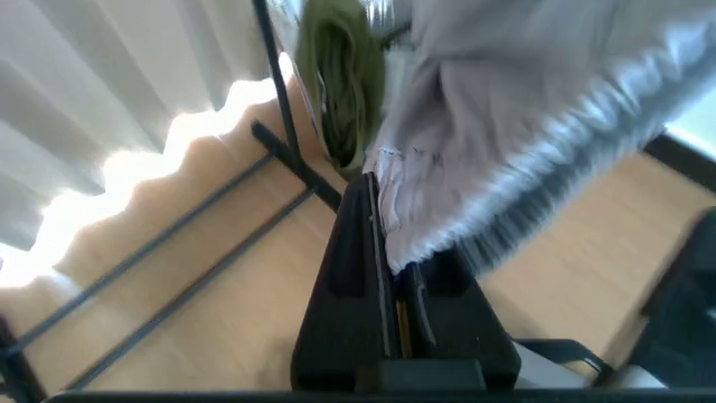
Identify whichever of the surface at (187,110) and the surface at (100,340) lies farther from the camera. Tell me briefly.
Probably the surface at (187,110).
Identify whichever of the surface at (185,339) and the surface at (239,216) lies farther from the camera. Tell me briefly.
Probably the surface at (239,216).
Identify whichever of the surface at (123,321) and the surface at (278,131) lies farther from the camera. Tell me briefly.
Probably the surface at (278,131).
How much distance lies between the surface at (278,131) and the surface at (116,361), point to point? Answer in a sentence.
They're about 65.3 centimetres apart.
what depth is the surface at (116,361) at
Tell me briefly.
Somewhere near 75.6 centimetres.
